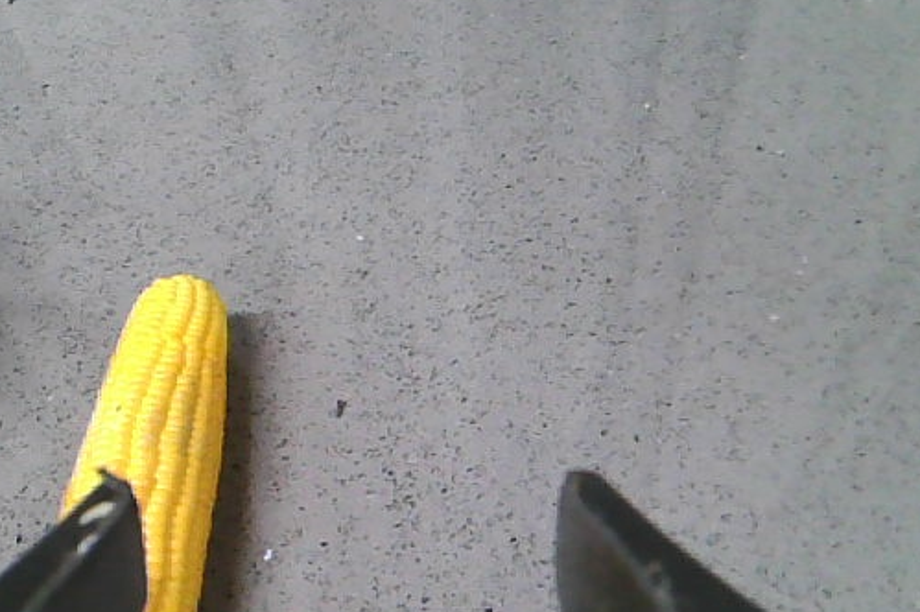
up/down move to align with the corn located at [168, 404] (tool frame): down: 7.5 centimetres
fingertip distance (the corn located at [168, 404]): 20.5 centimetres
